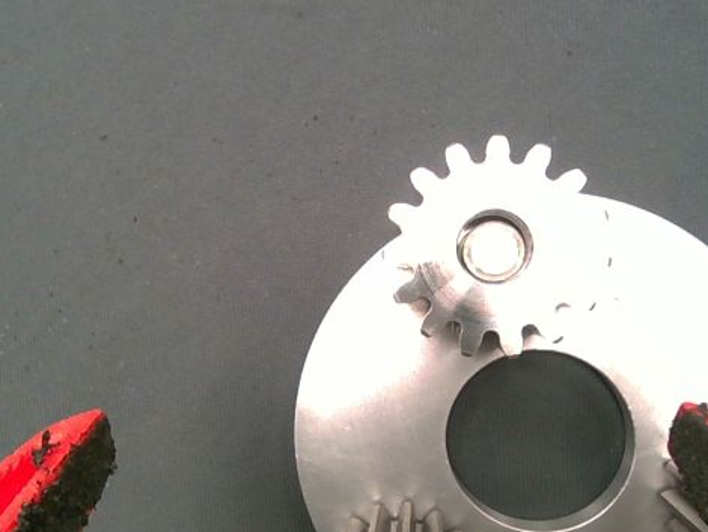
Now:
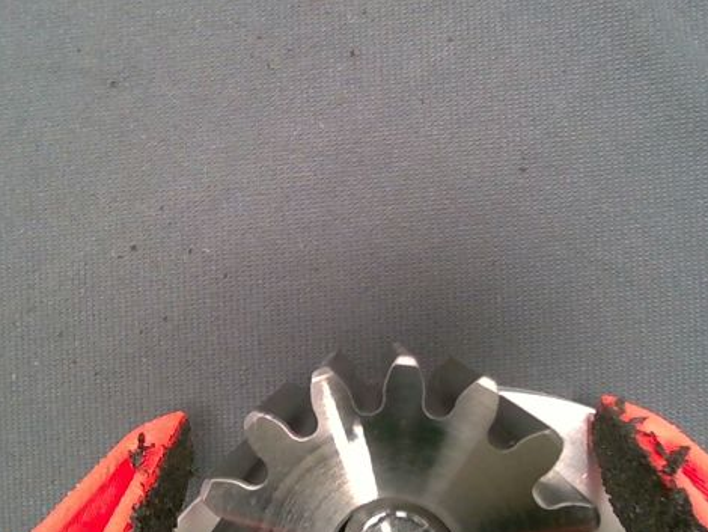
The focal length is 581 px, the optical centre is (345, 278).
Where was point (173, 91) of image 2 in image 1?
[338, 16]
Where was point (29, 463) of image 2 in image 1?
[254, 256]
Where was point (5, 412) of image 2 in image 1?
[238, 225]
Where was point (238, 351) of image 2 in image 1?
[384, 180]
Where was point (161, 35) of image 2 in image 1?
out of view
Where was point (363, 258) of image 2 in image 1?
[464, 117]
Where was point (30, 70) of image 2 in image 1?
[246, 9]
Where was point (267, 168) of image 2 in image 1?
[399, 62]
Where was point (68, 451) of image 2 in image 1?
[278, 248]
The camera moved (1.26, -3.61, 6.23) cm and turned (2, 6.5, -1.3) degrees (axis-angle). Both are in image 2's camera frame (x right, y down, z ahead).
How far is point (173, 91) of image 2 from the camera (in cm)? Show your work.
In image 1: (338, 16)
Lens distortion: small
With the camera's turn undone = (338, 16) rotated by (-2, -6.5, 1.3) degrees = (278, 37)
Disparity in x = 278 − 173 = 105 px
Pixels from centre = 278 − 345 = -67 px
Depth = (focal length × move right − pixels from centre × move ahead) ÷ disparity = (581 × 1.26 − (-67) × 6.23) ÷ 105 = (732.06 − (-417.41)) ÷ 105 = 1149.47 ÷ 105 = 10.9 cm
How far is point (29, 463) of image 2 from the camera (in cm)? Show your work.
In image 1: (254, 256)
Lens distortion: small
With the camera's turn undone = (254, 256) rotated by (-2, -6.5, 1.3) degrees = (185, 273)
Disparity in y = 273 − 463 = -190 px
Pixels from centre = 273 − 278 = -5 px
Depth = (focal length × move down − pixels from centre × move ahead) ÷ disparity = (581 × (-3.61) − (-5) × 6.23) ÷ (-190) = (-2097.41 − (-31.15)) ÷ (-190) = -2066.26 ÷ (-190) = 10.9 cm
